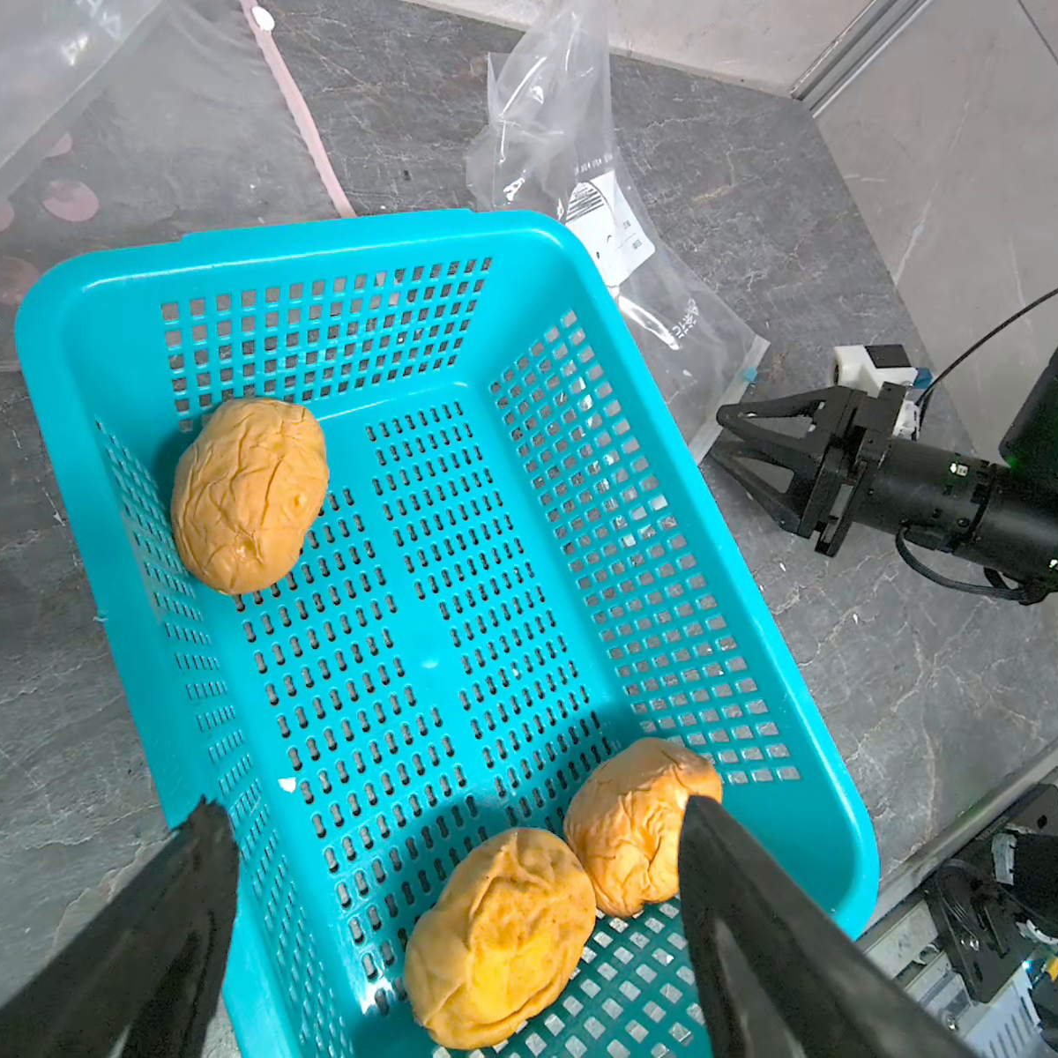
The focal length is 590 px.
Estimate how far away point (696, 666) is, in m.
0.313
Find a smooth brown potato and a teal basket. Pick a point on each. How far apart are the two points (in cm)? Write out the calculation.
Smooth brown potato: pixel (504, 931), depth: about 23.9 cm
Teal basket: pixel (517, 611), depth: about 35.5 cm
Difference across the image: about 10.3 cm
Depth difference = 35.5 - 23.9 = 11.6 cm
Total distance = sqrt(difference across the image^2 + depth difference^2) = sqrt(10.3^2 + 11.6^2) = 15.5 cm
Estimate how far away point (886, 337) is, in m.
0.639
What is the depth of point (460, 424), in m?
0.378
